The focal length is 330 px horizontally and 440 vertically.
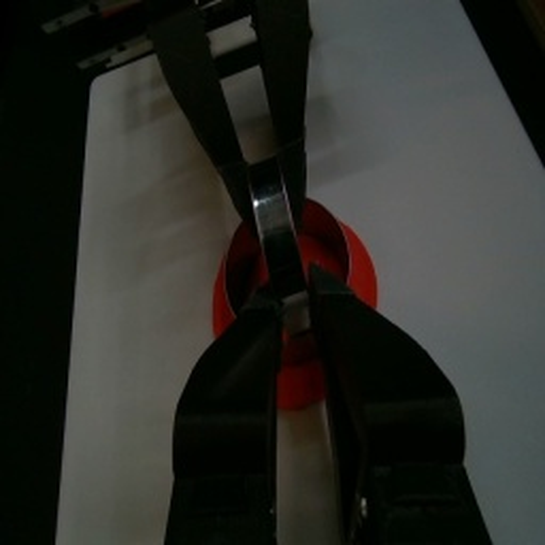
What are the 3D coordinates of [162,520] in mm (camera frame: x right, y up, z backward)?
(-49, -84, -150)

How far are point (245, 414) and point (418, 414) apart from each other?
0.122 ft

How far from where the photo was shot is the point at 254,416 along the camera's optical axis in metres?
0.07

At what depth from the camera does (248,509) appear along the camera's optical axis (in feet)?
0.22

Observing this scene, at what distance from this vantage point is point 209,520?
0.07 meters

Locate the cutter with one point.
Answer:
(273,207)

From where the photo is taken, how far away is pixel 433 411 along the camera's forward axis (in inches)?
2.81

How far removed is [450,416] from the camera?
0.07m

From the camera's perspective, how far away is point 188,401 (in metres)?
0.08

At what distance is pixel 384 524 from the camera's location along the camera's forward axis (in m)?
0.06

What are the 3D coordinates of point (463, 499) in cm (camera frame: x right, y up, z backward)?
(3.8, -3.4, -6.6)

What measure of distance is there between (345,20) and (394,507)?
22.2cm

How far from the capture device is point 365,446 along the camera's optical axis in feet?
0.23
